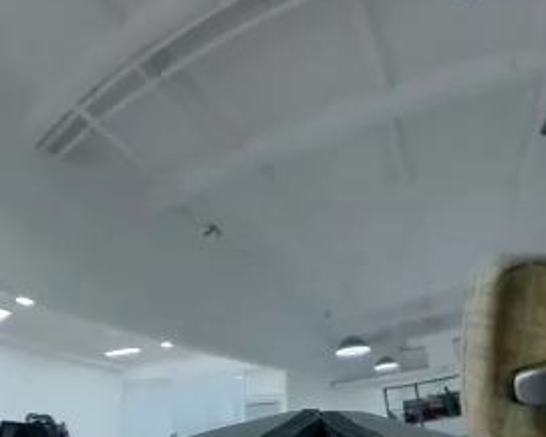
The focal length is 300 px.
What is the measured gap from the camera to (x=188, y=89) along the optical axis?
8.545ft

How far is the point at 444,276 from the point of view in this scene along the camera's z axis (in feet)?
18.592

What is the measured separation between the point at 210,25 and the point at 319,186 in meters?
2.196

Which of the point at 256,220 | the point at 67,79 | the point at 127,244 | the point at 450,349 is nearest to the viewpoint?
the point at 67,79

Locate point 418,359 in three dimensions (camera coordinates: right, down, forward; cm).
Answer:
(371.5, 360.8, 672.3)

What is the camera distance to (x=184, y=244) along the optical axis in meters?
4.129

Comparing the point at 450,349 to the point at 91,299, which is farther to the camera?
the point at 450,349

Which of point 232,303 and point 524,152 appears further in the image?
point 232,303

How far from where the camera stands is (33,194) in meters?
2.549

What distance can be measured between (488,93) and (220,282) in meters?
4.197

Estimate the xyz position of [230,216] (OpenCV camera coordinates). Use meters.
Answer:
(-0.572, -0.032, 4.141)

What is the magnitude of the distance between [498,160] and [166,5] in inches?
149.97

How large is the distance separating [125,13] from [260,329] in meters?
4.802

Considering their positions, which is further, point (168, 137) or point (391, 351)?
point (391, 351)

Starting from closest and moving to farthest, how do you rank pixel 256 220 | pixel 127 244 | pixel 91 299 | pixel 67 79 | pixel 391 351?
pixel 67 79
pixel 91 299
pixel 127 244
pixel 256 220
pixel 391 351

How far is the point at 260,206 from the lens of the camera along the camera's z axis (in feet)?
13.147

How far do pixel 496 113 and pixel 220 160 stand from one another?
9.819 ft

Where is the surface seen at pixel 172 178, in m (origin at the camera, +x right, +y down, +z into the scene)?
(-1.161, -0.476, 3.510)

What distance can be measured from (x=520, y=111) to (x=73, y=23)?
413.7 centimetres

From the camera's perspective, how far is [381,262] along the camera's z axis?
5196 millimetres

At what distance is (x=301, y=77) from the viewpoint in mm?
2549

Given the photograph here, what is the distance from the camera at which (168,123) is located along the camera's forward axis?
289.0 centimetres

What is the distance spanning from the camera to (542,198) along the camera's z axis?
3.642 metres
